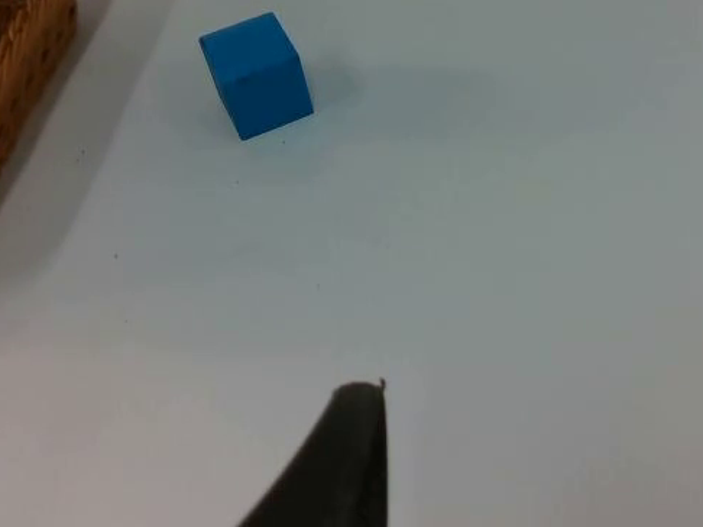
<question>How broad is the blue cube? Use m.</question>
<answer>Just about 0.050 m.</answer>
